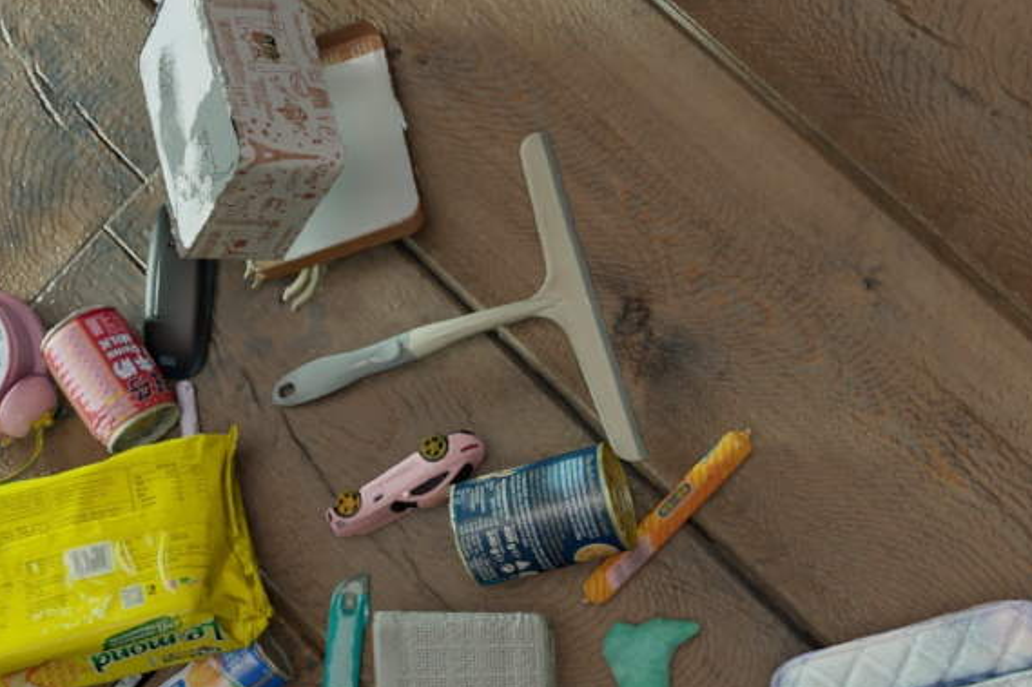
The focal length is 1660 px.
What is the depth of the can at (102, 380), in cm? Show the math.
Edge pixels: (68, 315), (151, 443)
Actual size across the view ≈ 11.0 cm
Size in the image = √((151 − 68)² + (443 − 315)²) = 153 px
Distance from the camera = focal length × actual size / size in the image = 1660 × 11.0 / 153 = 119.3 cm
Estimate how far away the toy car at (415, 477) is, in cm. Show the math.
Edge pixels: (336, 534), (481, 439)
Actual size across the view ≈ 12.1 cm
Size in the image = √((481 − 336)² + (534 − 439)²) = 173 px
Distance from the camera = focal length × actual size / size in the image = 1660 × 12.1 / 173 = 116.1 cm
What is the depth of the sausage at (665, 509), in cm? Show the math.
Edge pixels: (748, 432), (586, 601)
Actual size across the view ≈ 15.9 cm
Size in the image = √((748 − 586)² + (601 − 432)²) = 234 px
Distance from the camera = focal length × actual size / size in the image = 1660 × 15.9 / 234 = 112.8 cm
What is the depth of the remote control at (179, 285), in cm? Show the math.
Edge pixels: (169, 214), (156, 364)
Actual size across the view ≈ 11.1 cm
Size in the image = √((169 − 156)² + (364 − 214)²) = 151 px
Distance from the camera = focal length × actual size / size in the image = 1660 × 11.1 / 151 = 122.0 cm
